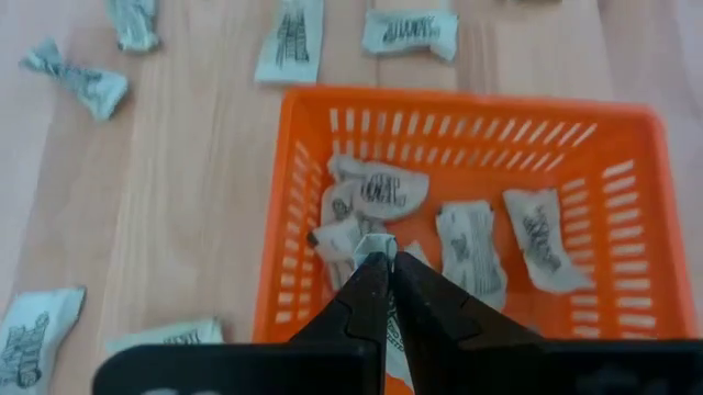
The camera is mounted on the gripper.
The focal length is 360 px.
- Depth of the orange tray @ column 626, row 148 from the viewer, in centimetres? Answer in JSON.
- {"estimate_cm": 14.8}
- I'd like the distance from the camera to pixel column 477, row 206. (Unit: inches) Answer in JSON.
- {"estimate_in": 7.2}
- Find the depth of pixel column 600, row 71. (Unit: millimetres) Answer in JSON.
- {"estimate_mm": 211}
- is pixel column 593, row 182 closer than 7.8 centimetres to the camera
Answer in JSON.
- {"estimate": false}
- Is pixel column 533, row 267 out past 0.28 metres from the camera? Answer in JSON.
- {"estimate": false}
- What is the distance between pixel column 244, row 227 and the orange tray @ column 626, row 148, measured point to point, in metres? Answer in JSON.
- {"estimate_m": 0.181}
